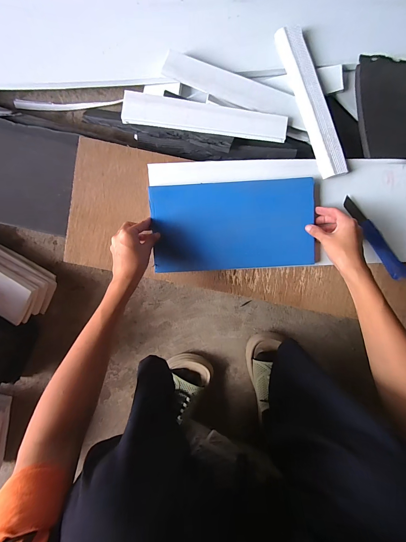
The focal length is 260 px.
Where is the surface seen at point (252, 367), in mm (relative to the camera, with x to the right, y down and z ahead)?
(105, 202, 553)

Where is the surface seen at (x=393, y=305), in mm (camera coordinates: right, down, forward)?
(364, 66, 502)

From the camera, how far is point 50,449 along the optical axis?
10.95 inches

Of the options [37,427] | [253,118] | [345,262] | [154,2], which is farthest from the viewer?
[154,2]

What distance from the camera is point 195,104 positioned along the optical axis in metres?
0.458

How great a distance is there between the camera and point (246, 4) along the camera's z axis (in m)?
0.499

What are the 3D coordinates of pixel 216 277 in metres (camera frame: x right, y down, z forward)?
(0.026, 0.012, 0.498)

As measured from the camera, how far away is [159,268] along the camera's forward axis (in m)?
0.476

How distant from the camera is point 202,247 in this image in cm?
48.7

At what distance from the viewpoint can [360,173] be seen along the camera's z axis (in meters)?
0.465

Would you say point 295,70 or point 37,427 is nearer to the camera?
point 37,427

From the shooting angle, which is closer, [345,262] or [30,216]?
[345,262]

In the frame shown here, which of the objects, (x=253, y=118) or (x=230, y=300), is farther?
(x=230, y=300)

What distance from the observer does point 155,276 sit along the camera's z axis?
498 mm

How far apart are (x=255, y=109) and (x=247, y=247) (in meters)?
0.240

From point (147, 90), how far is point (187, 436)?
0.671 m

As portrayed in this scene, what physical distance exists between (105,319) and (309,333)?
43.7 centimetres

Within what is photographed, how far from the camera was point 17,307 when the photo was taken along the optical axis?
0.487 m

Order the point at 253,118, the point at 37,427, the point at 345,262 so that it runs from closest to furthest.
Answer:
1. the point at 37,427
2. the point at 345,262
3. the point at 253,118

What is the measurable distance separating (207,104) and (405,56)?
38.2 centimetres

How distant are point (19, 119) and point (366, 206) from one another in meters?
0.650

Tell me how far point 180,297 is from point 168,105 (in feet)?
1.187

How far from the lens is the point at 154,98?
45.5 cm
